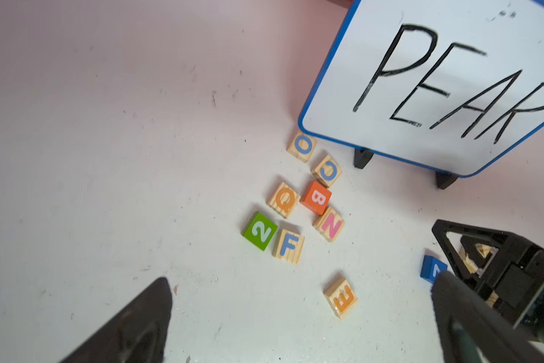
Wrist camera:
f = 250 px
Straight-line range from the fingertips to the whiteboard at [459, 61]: 27.3 cm.
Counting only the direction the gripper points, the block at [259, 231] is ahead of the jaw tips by 15.0 cm.
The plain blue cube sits 33.2 cm from the gripper's fingertips.
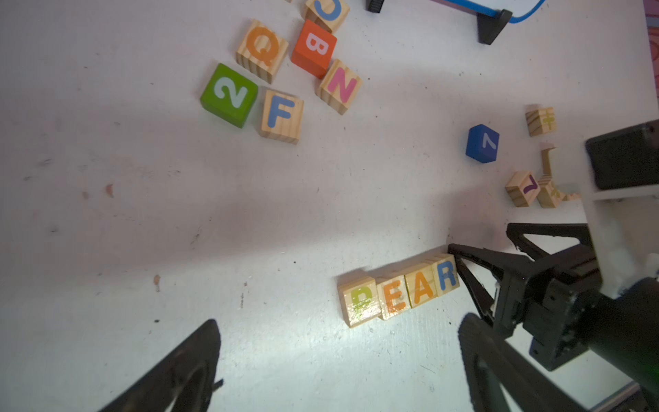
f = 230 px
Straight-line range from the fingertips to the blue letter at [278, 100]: 15.2 cm.
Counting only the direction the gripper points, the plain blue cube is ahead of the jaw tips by 18.8 cm.
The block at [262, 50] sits 18.4 cm from the gripper's fingertips.
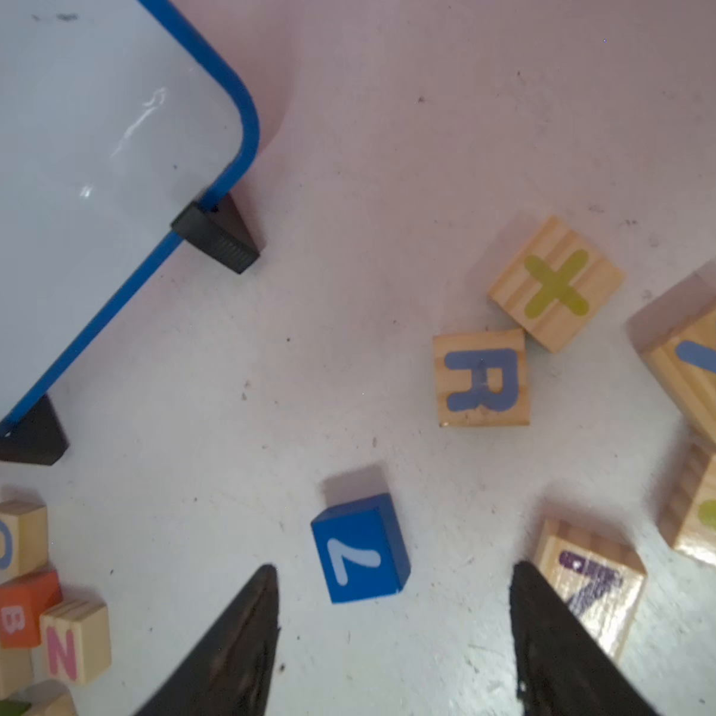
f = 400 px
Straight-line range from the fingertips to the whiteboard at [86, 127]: 15.7 cm.
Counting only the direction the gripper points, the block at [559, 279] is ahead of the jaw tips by 6.0 cm.
